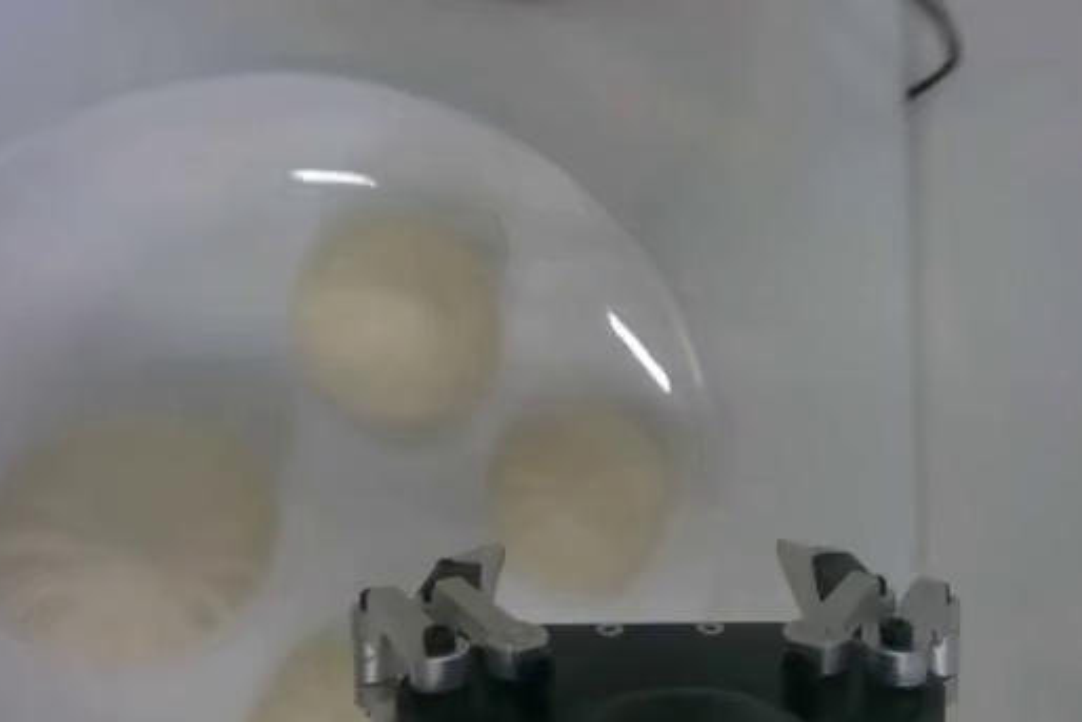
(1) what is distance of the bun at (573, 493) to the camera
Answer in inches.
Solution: Somewhere near 12.2in.
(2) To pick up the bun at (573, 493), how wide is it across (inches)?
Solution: Approximately 3.3in.
